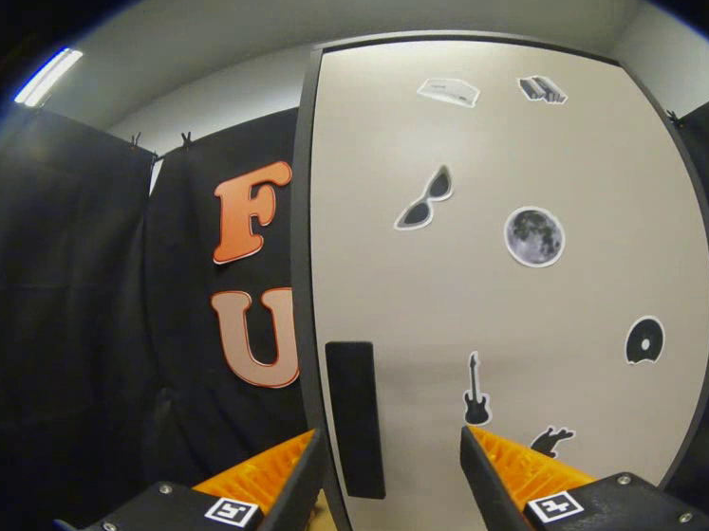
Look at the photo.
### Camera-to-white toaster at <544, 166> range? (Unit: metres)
not in this picture

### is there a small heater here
nope

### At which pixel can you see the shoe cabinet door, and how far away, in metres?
<510, 310>, 0.180 m

